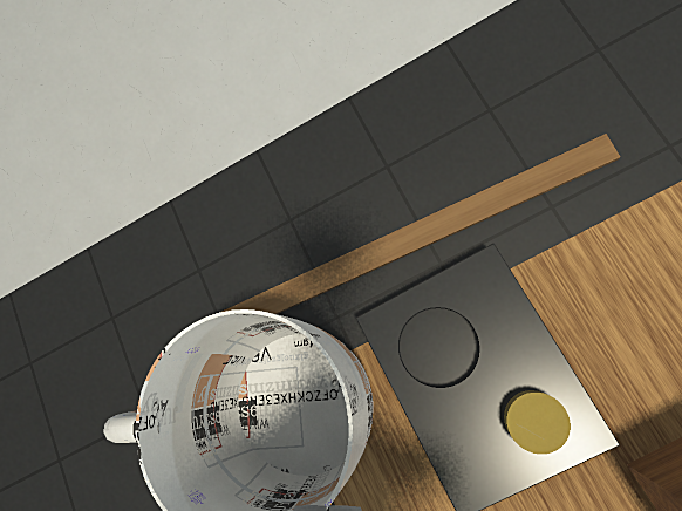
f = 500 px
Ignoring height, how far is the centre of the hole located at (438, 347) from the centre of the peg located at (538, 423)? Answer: approx. 4.7 cm
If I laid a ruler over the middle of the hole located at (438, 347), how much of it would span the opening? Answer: approx. 3.5 cm
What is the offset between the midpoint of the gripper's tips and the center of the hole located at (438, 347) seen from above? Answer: approx. 4.5 cm
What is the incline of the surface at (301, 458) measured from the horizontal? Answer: approx. 0 deg
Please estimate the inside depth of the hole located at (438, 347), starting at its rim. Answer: approx. 0.7 cm
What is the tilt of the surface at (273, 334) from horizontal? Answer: approx. 82 deg
